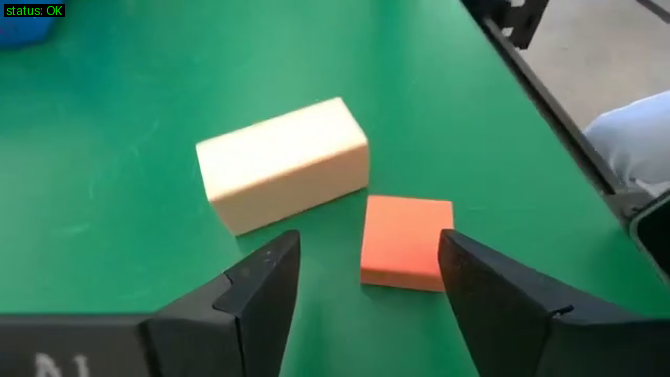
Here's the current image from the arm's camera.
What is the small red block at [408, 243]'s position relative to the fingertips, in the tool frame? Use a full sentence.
To bring the fingertips to the small red block at [408, 243], the gripper must move 1.3 centimetres to the right, 0.1 centimetres up and 0.4 centimetres forward.
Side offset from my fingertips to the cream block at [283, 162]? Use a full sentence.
Seen from the wrist camera, the cream block at [283, 162] is offset from the fingertips by 3.0 centimetres to the left.
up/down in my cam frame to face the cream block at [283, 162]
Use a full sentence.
Aiming the end effector at the cream block at [283, 162] requires, in the camera image, a move up.
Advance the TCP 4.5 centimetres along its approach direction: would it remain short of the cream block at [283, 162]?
no
